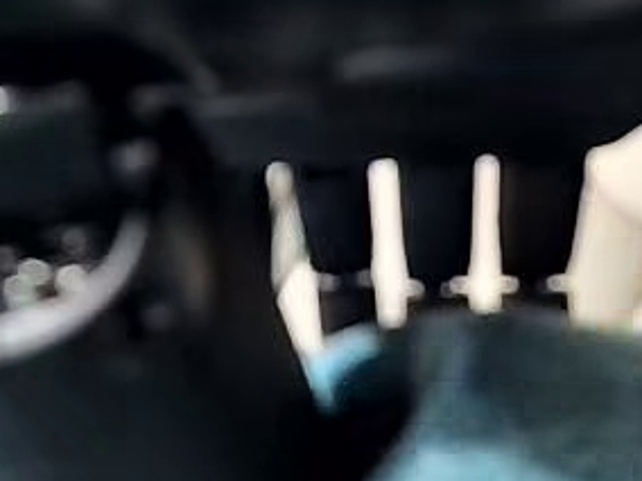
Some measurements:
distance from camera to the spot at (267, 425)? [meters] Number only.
0.067
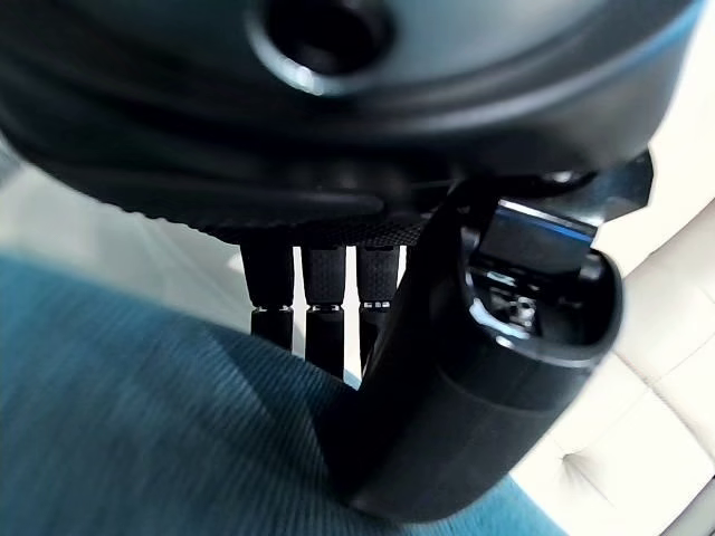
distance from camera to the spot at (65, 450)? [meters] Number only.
0.061
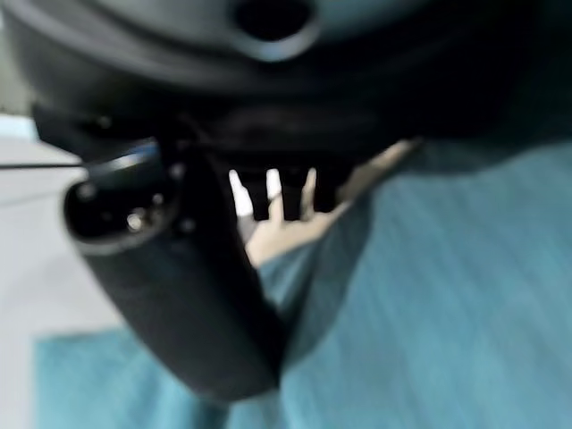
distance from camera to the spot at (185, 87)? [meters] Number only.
0.045
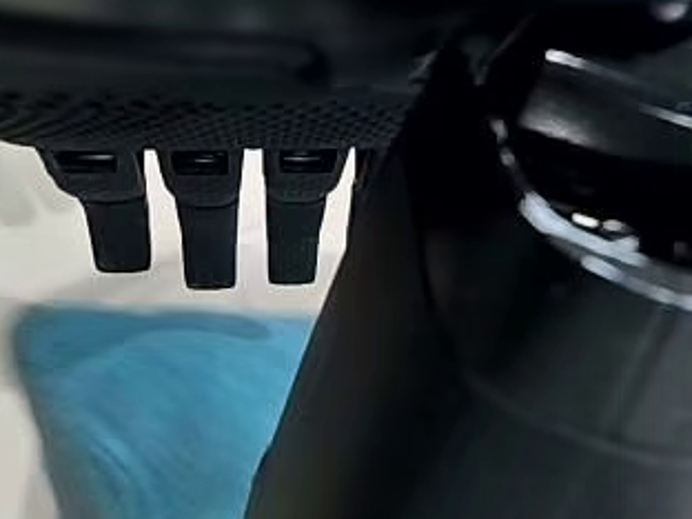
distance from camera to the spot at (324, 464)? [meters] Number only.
0.074
